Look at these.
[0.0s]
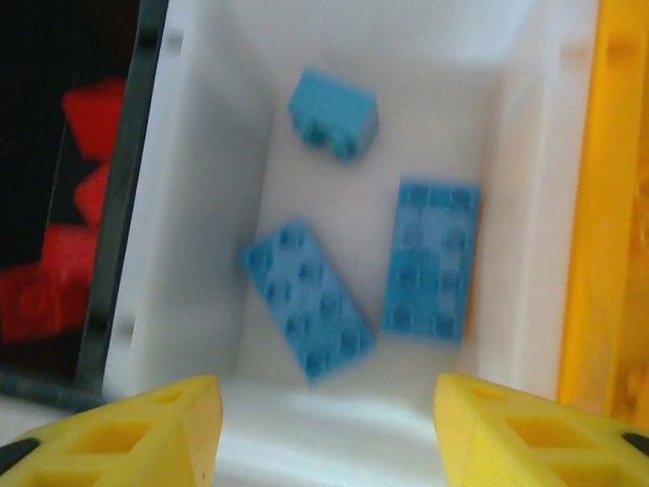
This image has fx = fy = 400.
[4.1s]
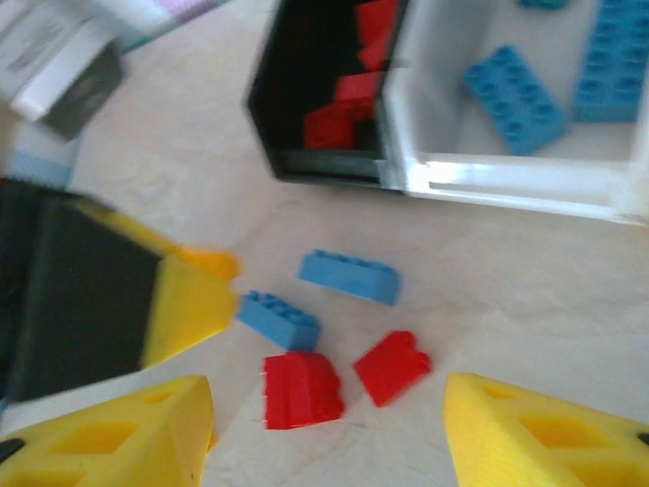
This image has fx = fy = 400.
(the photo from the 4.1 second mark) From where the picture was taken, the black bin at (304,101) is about 32.4 cm away.
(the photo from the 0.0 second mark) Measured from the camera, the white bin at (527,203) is 10.6 cm away.
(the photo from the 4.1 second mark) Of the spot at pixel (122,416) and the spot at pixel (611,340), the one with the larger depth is the spot at pixel (611,340).
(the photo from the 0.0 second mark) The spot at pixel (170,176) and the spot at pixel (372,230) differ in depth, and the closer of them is the spot at pixel (170,176).
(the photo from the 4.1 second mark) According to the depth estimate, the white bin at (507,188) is 20.5 cm from the camera.
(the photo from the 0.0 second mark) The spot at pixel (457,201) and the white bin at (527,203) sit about 5.0 cm from each other.
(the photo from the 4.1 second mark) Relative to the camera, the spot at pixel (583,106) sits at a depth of 20.5 cm.
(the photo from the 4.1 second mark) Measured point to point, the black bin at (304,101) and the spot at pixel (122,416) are 29.4 cm apart.
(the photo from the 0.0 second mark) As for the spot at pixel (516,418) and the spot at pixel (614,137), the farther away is the spot at pixel (614,137).
